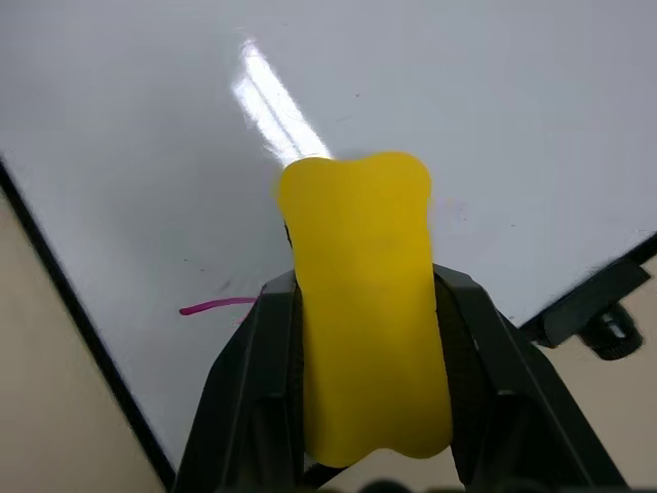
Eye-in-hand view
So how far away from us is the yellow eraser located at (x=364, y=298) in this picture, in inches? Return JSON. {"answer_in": 3.3}
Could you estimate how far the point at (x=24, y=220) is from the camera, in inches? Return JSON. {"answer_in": 4.4}
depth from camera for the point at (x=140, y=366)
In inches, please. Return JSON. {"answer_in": 4.2}
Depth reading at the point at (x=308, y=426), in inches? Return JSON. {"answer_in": 3.1}
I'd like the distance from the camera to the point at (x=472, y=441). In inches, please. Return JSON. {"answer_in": 2.7}
